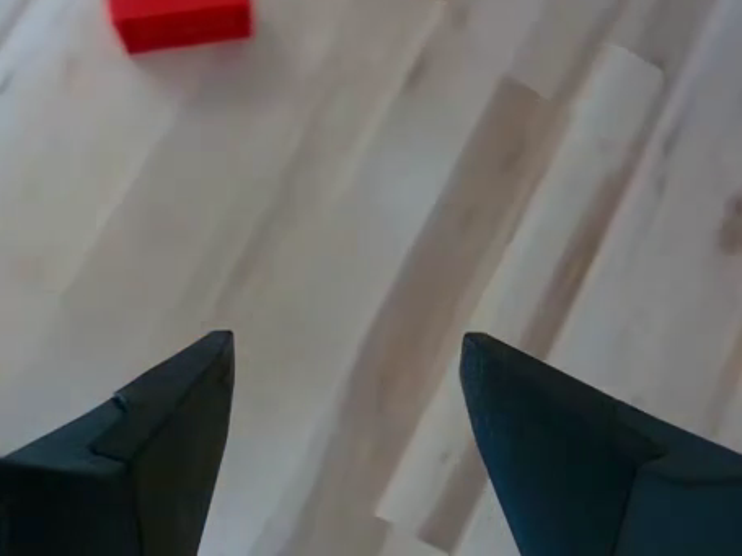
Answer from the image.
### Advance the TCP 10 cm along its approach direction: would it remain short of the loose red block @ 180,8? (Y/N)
Y

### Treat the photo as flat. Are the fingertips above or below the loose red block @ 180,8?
below

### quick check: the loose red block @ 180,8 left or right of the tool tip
left

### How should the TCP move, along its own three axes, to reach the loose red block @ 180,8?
left 6.7 cm, up 8.3 cm, forward 15.9 cm

